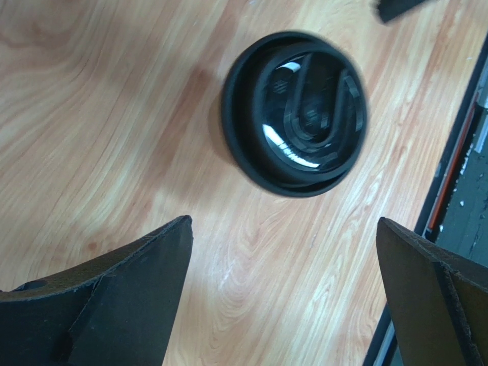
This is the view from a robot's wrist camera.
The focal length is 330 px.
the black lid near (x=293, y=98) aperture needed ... 8.0 cm
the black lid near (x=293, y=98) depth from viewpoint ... 16.3 cm
